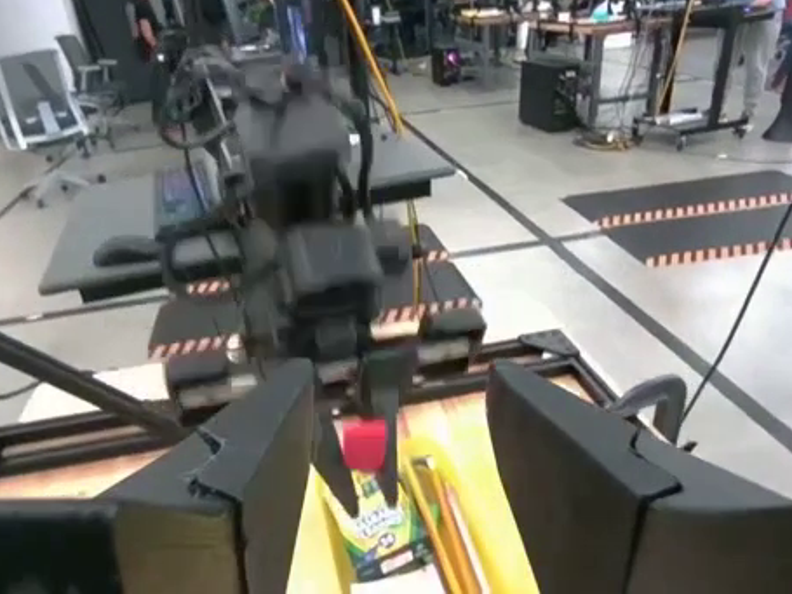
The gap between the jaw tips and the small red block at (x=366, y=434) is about 0.185 meters.
